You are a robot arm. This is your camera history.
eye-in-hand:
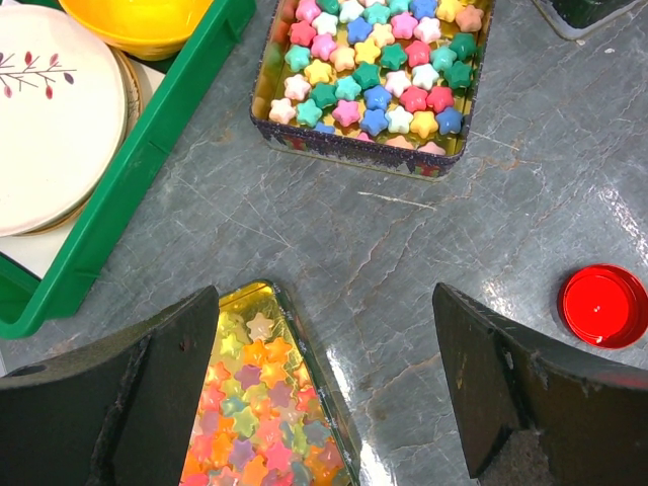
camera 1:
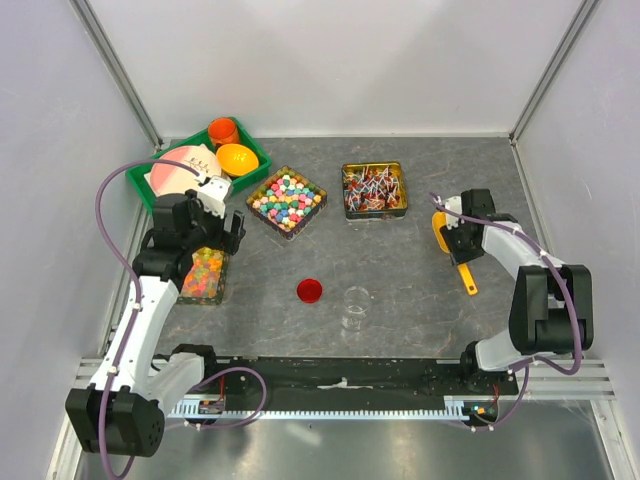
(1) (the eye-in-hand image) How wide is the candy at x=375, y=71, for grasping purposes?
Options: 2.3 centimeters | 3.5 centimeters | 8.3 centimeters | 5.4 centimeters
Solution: 2.3 centimeters
